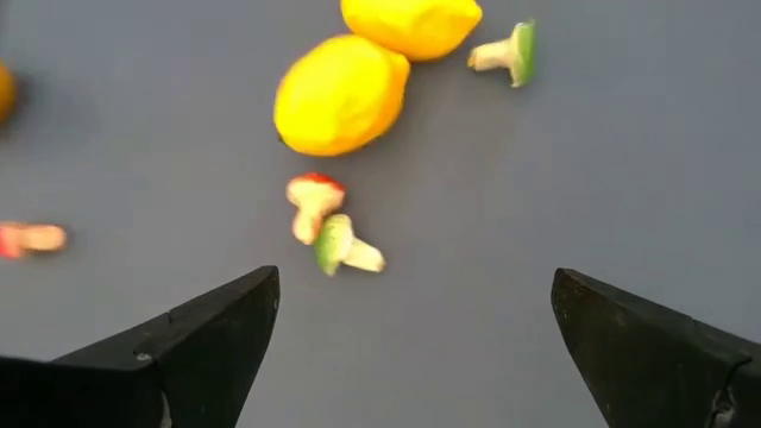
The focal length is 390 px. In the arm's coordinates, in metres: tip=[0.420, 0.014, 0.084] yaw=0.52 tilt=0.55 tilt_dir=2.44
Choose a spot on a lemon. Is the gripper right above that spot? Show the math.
Lemon: pixel (339, 99)
Spot straight below the gripper: (442, 283)
Error right in the picture ≈ -0.040 m
Error up in the picture ≈ 0.083 m
Picture right, in the arm's axes = (cos(yaw), sin(yaw)) = (cos(0.52), sin(0.52)) = (0.868, 0.497)
Picture up, in the arm's axes = (-sin(yaw), cos(yaw)) = (-0.497, 0.868)
Move = error right · picture right + error up · picture up = -0.040 · (0.868, 0.497) + 0.083 · (-0.497, 0.868) = (-0.076, 0.052) m
Target = tip + move = (0.420, 0.014) + (-0.076, 0.052) = (0.344, 0.066) m
Length of the move = √((-0.076)² + 0.052²) = 0.092 m
Lined up (within 0.02 m)? 0.092 ≥ 0.02, so no
